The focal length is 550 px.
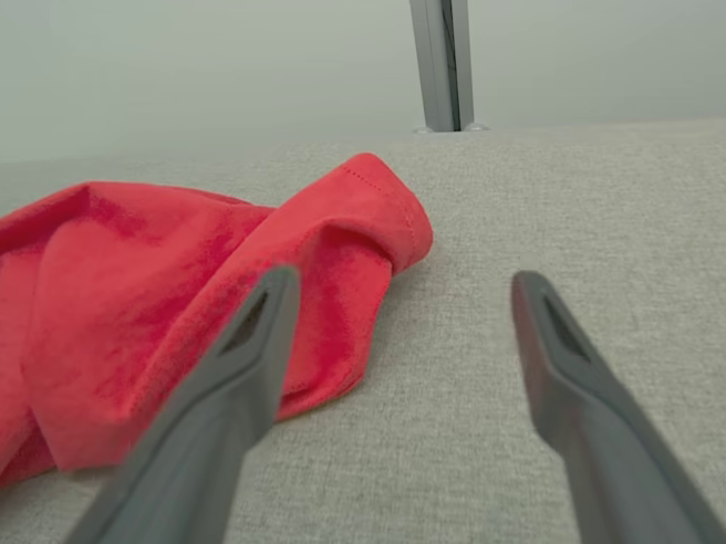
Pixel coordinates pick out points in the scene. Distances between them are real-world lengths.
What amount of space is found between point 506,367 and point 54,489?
6.53 inches

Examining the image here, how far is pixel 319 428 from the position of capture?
19.5cm

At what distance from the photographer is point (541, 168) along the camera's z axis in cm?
32.0

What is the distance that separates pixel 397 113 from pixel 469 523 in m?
0.601

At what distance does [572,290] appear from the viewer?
0.734 feet

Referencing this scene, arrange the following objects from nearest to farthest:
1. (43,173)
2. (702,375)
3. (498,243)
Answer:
1. (702,375)
2. (498,243)
3. (43,173)

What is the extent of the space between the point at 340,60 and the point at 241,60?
13.1 centimetres

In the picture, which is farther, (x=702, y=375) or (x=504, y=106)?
(x=504, y=106)

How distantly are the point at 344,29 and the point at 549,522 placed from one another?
61.2 cm

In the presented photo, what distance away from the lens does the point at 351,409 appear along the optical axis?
0.198m

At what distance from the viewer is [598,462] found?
69mm

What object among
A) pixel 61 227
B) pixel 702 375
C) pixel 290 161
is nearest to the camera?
pixel 702 375

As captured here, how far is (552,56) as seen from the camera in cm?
60.1

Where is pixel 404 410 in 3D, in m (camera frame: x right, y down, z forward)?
(0.015, 0.049, 0.193)

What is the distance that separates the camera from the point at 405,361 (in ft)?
0.689

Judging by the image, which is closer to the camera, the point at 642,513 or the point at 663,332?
the point at 642,513

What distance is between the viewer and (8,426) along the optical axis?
0.186 m

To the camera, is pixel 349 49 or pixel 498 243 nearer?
pixel 498 243

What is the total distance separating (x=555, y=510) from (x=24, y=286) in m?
0.196

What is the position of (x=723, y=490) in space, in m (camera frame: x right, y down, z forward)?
(0.105, 0.064, 0.150)

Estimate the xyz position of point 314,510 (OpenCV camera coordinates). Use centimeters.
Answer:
(-1.5, 7.4, 17.3)

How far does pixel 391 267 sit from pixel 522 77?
50.4 cm

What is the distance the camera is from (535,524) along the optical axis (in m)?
0.155
